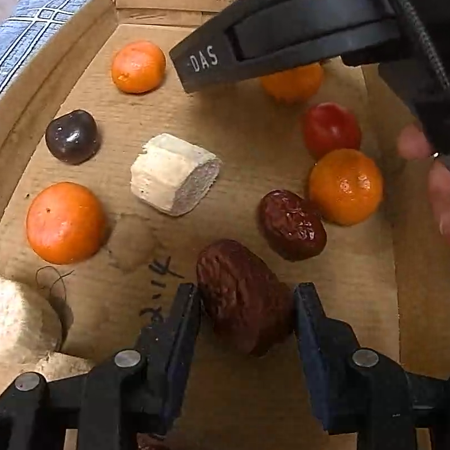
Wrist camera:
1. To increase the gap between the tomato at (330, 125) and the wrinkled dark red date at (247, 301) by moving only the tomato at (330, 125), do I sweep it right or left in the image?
right
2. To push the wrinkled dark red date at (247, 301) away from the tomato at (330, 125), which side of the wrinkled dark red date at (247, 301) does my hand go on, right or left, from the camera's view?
right
